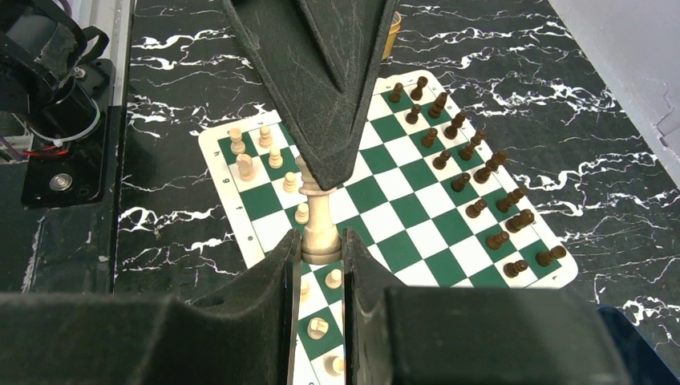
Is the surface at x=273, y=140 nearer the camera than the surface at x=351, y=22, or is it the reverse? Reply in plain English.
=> The surface at x=351, y=22, it seems.
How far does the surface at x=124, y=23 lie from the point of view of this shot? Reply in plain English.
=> The depth is 46.9 cm.
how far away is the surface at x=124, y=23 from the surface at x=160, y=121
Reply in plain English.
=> roughly 18.0 cm
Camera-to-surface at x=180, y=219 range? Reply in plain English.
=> Looks like 35.6 cm.
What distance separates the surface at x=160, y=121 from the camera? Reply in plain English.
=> Around 40.7 cm.
